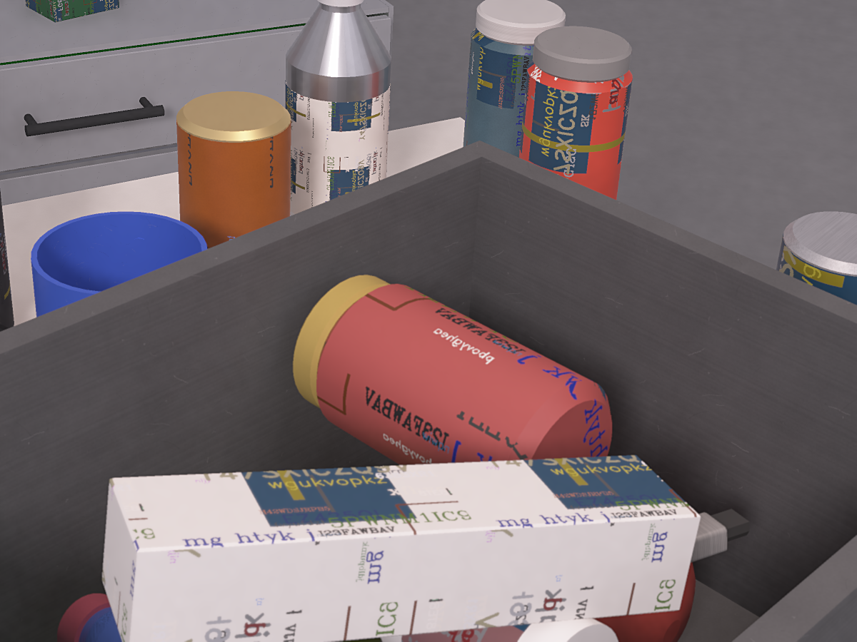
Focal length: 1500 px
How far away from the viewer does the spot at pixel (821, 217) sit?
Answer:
79.3 cm
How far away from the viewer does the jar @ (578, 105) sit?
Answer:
92.0 cm
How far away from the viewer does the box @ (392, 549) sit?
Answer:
46.6 cm
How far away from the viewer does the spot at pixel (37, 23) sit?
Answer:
150.2 cm
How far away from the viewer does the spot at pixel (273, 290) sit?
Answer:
65.0 cm
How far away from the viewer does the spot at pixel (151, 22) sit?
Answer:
152.2 cm
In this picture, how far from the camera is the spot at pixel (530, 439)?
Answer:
57.9 cm
